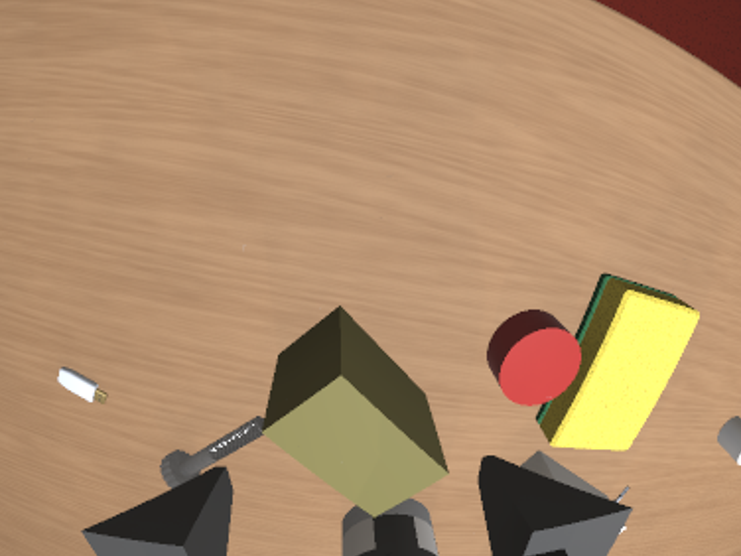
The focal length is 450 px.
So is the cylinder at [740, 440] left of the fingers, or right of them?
Right.
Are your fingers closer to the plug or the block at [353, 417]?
The block.
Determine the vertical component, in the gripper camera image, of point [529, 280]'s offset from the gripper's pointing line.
Up 4.2 centimetres.
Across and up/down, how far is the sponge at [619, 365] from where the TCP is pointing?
Right 13.2 centimetres and up 0.7 centimetres.
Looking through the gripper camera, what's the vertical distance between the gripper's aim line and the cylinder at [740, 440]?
Down 7.9 centimetres.
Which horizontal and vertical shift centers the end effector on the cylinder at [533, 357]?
Right 8.4 centimetres and up 1.2 centimetres.
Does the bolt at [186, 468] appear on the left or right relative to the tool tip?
Left.
